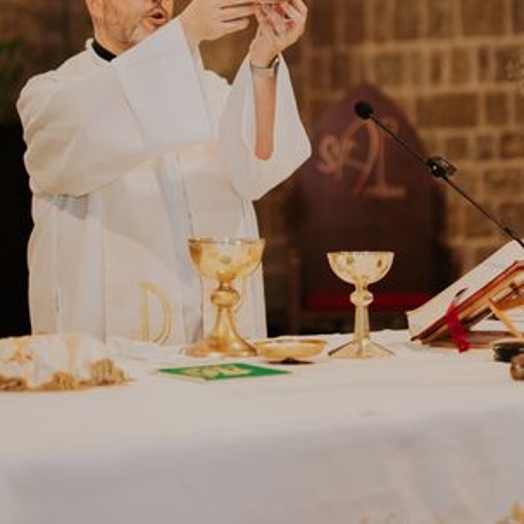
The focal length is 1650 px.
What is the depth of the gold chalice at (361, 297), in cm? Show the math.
Opposite edges: (360, 250), (360, 358)
Actual size ~ 19.8 cm
Size in pixels = 358 - 250 = 108 px
Depth = focal length * actual size / size in pixels = 1650 * 19.8 / 108 = 302.5 cm
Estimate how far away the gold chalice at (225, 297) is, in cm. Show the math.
Opposite edges: (226, 238), (226, 356)
Actual size ~ 21.5 cm
Size in pixels = 356 - 238 = 118 px
Depth = focal length * actual size / size in pixels = 1650 * 21.5 / 118 = 300.6 cm
